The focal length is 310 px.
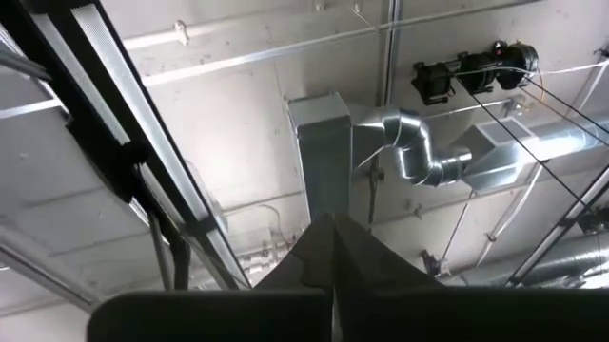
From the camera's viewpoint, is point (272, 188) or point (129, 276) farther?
point (129, 276)

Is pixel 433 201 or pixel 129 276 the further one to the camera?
pixel 433 201

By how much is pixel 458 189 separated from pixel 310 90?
1.81 m

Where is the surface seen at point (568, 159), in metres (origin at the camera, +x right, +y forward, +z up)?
(2.341, 2.674, 0.131)

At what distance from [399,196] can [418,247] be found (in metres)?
0.95

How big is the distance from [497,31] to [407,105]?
663 millimetres

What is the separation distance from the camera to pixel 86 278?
8.036 ft

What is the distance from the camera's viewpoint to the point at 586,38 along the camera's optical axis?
2.03 meters

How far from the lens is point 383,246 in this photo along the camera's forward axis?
0.254 feet

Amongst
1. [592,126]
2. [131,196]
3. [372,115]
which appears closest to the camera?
[131,196]

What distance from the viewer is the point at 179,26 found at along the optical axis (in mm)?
1427

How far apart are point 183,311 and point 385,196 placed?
275.0 cm

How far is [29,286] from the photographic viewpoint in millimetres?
2357

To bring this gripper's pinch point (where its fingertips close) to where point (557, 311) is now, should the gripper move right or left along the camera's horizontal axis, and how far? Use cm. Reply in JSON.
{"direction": "right", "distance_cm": 1.9}

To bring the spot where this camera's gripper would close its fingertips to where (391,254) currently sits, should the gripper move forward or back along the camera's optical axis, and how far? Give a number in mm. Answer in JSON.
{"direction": "back", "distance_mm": 36}

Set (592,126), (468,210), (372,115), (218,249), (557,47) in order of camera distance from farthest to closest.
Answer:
(468,210)
(592,126)
(557,47)
(372,115)
(218,249)

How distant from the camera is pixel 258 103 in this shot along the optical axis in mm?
1782

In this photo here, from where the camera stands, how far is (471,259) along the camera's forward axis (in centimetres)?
373.2

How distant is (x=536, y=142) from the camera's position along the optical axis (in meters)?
2.19

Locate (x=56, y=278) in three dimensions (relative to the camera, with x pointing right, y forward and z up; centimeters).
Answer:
(-189.0, 236.1, -81.1)

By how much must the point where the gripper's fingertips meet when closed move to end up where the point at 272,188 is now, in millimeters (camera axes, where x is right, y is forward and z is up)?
(-219, 2143, -88)

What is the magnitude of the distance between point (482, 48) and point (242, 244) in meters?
2.24

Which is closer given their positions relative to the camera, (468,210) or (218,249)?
(218,249)

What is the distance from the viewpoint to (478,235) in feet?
11.16

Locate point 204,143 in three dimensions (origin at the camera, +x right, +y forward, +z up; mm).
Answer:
(-590, 1872, 183)

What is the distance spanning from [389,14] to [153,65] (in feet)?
4.13

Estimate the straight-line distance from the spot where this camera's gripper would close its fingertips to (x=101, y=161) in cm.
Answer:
70.8
